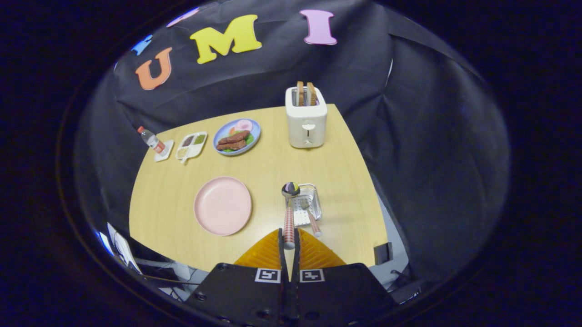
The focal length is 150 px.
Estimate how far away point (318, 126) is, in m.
0.415
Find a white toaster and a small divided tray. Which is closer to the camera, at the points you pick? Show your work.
White toaster: pixel (306, 119), depth ≈ 39.1 cm
Small divided tray: pixel (191, 146), depth ≈ 52.9 cm
Comparison: 39.1 < 52.9
Answer: white toaster
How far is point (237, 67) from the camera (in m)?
0.507
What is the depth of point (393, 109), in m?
0.624
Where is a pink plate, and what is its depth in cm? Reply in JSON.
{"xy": [223, 205], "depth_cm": 39.4}
